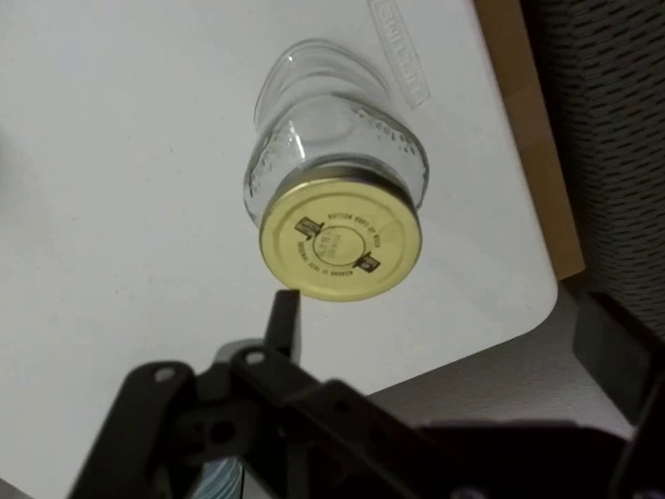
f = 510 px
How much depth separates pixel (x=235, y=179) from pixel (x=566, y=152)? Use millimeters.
Roughly 117 mm

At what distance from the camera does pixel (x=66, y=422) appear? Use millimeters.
Roughly 513 mm

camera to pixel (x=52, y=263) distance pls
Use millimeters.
Roughly 410 mm

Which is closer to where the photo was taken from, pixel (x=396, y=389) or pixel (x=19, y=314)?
Pixel (x=19, y=314)

